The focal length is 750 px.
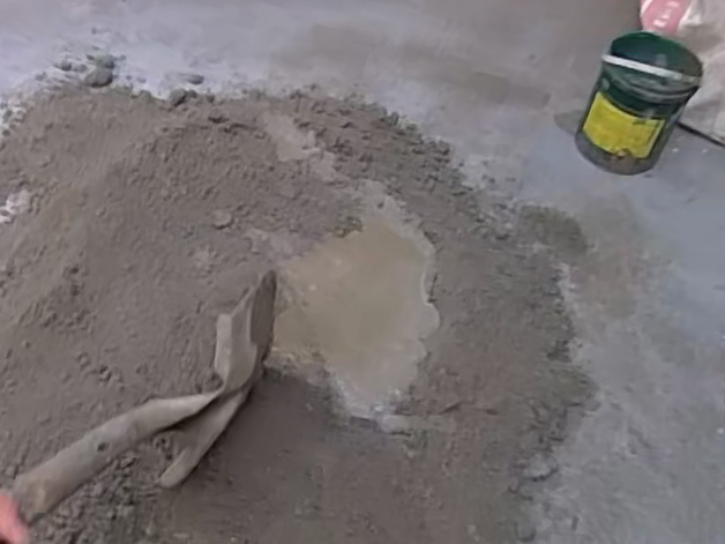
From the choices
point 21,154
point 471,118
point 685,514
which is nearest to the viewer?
point 685,514

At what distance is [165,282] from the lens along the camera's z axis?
1091mm

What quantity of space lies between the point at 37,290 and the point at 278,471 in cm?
44.8

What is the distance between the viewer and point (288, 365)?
102.0cm

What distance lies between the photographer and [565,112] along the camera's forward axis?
1498mm

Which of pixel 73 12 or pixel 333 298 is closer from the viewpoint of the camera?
pixel 333 298

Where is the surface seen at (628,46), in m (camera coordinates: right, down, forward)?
(0.456, -0.386, 1.304)

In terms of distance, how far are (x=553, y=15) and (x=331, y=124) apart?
0.64m

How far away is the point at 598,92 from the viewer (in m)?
1.29

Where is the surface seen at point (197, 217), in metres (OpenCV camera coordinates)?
(-0.255, -0.084, 1.166)

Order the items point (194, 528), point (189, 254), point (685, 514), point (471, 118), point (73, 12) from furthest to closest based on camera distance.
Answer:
point (73, 12) > point (471, 118) > point (189, 254) > point (685, 514) > point (194, 528)

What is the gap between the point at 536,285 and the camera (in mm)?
1205

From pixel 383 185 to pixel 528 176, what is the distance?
297mm

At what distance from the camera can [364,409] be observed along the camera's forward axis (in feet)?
3.24

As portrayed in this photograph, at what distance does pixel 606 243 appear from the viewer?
1.26m

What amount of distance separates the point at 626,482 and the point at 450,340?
31.0 cm

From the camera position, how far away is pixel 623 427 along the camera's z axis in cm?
108.9

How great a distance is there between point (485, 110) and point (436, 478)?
803mm

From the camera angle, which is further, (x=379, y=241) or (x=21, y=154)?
(x=21, y=154)

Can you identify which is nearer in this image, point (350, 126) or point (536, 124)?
point (350, 126)

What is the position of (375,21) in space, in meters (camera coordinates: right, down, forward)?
(0.028, -0.533, 1.610)

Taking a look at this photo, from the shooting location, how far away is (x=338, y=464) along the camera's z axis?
35.62 inches

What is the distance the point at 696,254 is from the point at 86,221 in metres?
0.99
